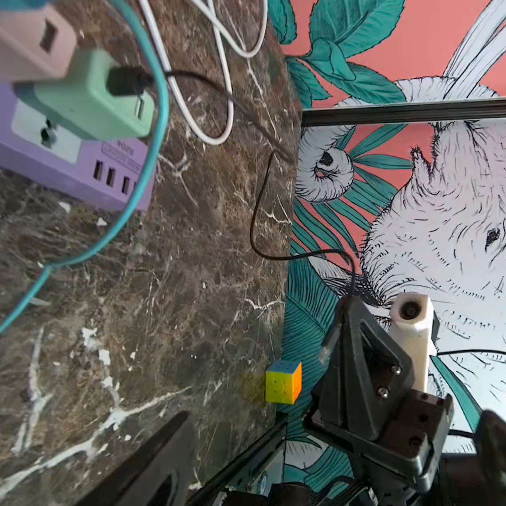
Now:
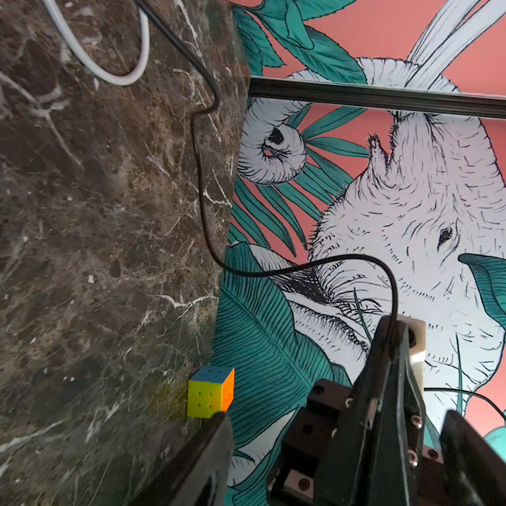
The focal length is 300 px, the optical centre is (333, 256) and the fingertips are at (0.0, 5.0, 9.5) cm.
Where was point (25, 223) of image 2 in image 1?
[171, 248]
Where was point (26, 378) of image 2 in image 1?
[173, 352]
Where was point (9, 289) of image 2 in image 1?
[164, 292]
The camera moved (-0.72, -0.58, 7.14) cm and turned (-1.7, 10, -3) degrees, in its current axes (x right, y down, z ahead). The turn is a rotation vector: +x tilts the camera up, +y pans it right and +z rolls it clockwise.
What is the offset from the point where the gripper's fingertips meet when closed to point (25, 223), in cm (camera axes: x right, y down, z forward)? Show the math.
Same point in image 1: (171, 248)
Lens distortion: small
Corrected for the turn = (171, 248) rotated by (1.7, -10, 3) degrees = (96, 227)
Shift in x = 96 - 25 = 71 px
Pixels from centre = 96 - 333 = -237 px
Depth = (focal length · move right - pixels from centre · move ahead) / shift = (300 · (-0.72) - (-237) · 7.14) / 71 = (-216 - (-1692.18)) / 71 = 1476.18 / 71 = 20.8 cm
Right of the camera ≈ -21.5 cm
Down from the camera ≈ -2.1 cm
From the fingertips = (right, down, depth) - fingertips = (-21.5, -2.1, 20.8) - (0.0, 5.0, 9.5) = (-21.5, -7.1, 11.3) cm
Between the fingers? no
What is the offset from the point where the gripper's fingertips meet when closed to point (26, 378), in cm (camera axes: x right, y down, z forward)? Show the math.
Same point in image 1: (173, 352)
Lens distortion: small
Corrected for the turn = (173, 352) rotated by (1.7, -10, 3) degrees = (95, 342)
Shift in x = 95 - 26 = 69 px
Pixels from centre = 95 - 333 = -238 px
Depth = (focal length · move right - pixels from centre · move ahead) / shift = (300 · (-0.72) - (-238) · 7.14) / 69 = (-216 - (-1699.32)) / 69 = 1483.32 / 69 = 21.5 cm
Right of the camera ≈ -22.1 cm
Down from the camera ≈ 8.2 cm
From the fingertips = (right, down, depth) - fingertips = (-22.1, 8.2, 21.5) - (0.0, 5.0, 9.5) = (-22.1, 3.2, 12.0) cm
Between the fingers? no
